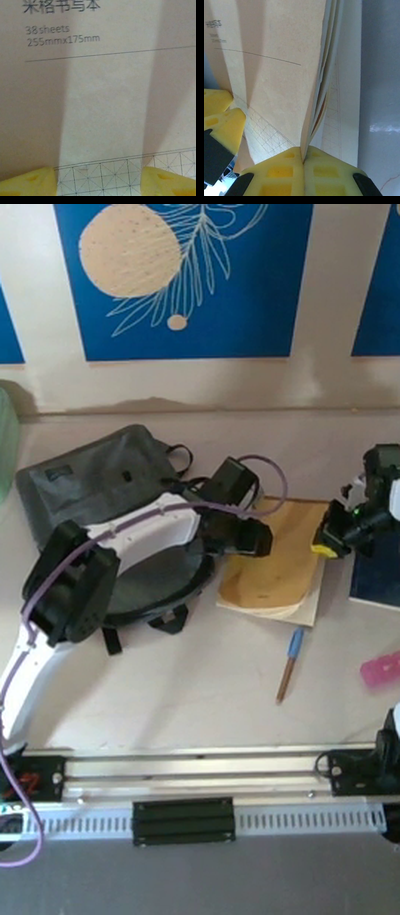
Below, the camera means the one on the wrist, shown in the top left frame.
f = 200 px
fingertips to the notebook @ (108, 83) - 0.044 metres
